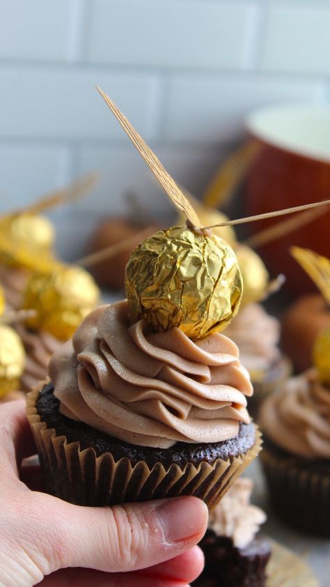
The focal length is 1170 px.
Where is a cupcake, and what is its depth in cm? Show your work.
Location: (151, 383)
Edges: (103, 505), (211, 237)
Size in pixels = √((211 − 103)² + (505 − 237)²) = 289 px
Physical size ≈ 8.4 cm
Depth = focal length × physical size / size in pixels = 1170 × 8.4 / 289 = 34.0 cm
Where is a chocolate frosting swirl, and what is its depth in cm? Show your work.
Location: (150, 381)
Edges: (51, 360), (246, 402)
Size in pixels = √((246 − 51)² + (402 − 360)²) = 199 px
Physical size ≈ 5.8 cm
Depth = focal length × physical size / size in pixels = 1170 × 5.8 / 199 = 34.1 cm
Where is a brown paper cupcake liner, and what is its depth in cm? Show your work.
Location: (120, 474)
Edges: (41, 459), (231, 482)
Size in pixels = √((231 − 41)² + (482 − 459)²) = 191 px
Physical size ≈ 5.7 cm
Depth = focal length × physical size / size in pixels = 1170 × 5.7 / 191 = 34.9 cm
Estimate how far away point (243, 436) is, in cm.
35.5
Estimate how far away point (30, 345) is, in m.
0.47
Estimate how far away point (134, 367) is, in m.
0.34
